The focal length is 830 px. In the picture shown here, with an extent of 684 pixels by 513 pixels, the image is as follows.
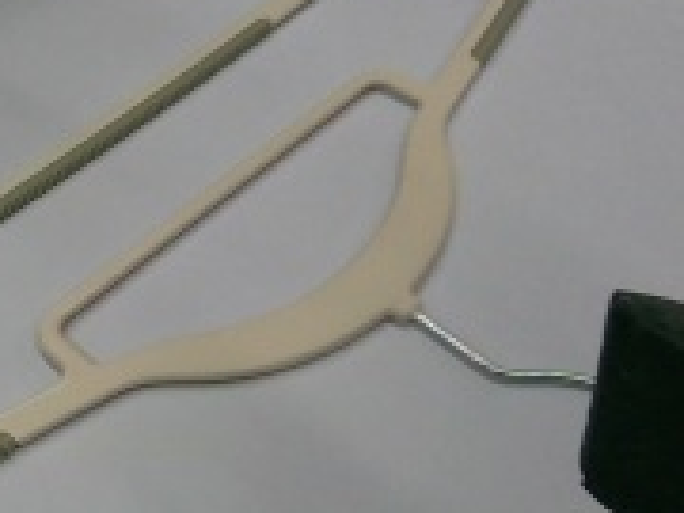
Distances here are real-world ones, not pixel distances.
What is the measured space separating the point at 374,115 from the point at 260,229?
0.063 m

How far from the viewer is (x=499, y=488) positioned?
0.203 meters

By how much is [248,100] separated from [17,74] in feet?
0.303

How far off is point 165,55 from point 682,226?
0.181 m

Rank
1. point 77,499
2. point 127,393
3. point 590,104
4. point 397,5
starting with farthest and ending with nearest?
point 397,5, point 590,104, point 127,393, point 77,499

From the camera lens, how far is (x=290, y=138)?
0.902 ft

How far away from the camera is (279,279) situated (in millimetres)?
240

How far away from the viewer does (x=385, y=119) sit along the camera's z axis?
0.286m

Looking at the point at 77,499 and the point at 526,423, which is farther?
the point at 526,423

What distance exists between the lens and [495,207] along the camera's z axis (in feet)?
0.857

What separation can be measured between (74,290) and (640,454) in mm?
173

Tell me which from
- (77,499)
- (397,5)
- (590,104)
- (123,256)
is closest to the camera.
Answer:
(77,499)

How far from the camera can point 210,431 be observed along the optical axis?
20.7cm

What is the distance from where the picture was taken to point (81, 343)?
0.726 ft

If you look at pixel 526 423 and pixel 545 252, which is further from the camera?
pixel 545 252

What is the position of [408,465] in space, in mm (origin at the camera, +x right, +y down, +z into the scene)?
(15, 50, 205)

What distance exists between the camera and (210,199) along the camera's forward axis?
0.843ft

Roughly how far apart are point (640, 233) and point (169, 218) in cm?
13.5

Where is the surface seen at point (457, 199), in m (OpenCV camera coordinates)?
(0.033, -0.017, 0.263)

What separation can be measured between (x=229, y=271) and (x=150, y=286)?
0.078ft

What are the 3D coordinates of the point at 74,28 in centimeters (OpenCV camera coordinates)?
(-10.7, -9.2, 31.9)

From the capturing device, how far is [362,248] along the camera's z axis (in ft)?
0.817

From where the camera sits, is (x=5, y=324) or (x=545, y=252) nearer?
(x=5, y=324)
